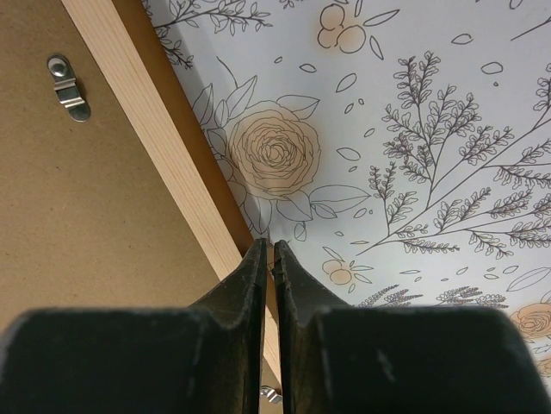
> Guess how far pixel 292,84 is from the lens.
125 millimeters
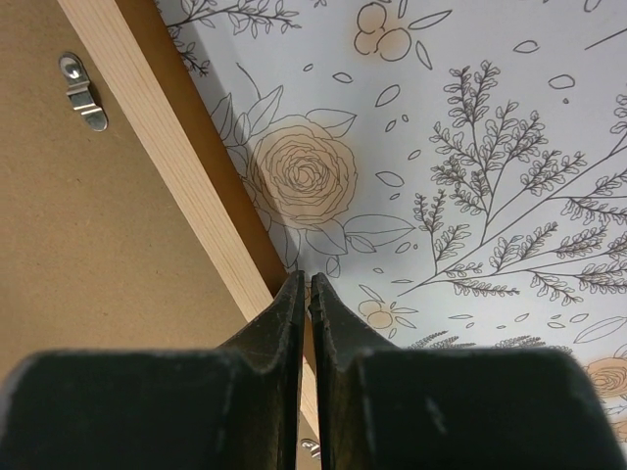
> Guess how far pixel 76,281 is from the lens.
167 millimeters
